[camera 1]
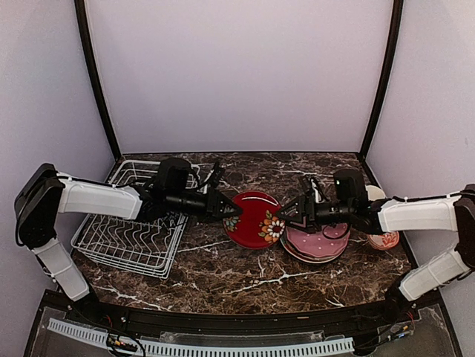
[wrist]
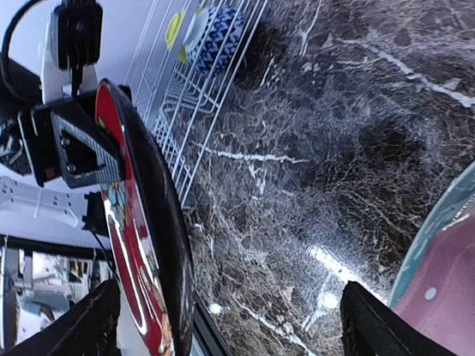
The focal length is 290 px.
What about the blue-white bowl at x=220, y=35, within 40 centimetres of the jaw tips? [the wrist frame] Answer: Yes
